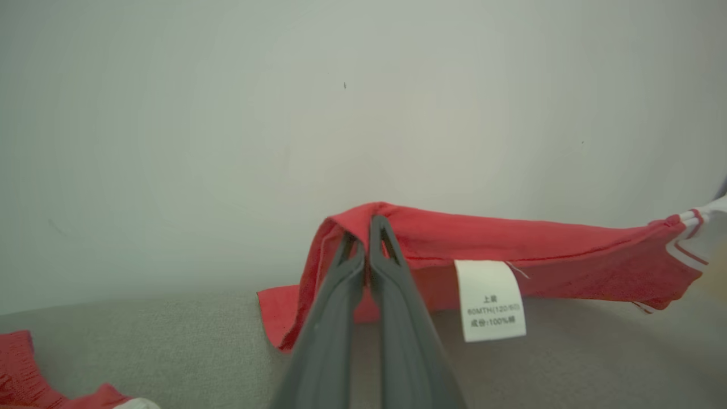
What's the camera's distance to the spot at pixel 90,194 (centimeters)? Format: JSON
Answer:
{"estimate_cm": 34.8}
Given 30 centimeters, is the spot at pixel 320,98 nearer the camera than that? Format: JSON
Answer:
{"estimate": false}
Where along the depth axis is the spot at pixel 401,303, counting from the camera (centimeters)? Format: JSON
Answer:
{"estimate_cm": 6.7}
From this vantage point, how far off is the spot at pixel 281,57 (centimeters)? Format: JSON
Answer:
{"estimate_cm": 37.6}
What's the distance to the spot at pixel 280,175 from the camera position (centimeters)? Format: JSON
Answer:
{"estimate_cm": 42.7}
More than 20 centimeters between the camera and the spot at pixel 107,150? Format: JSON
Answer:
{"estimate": true}
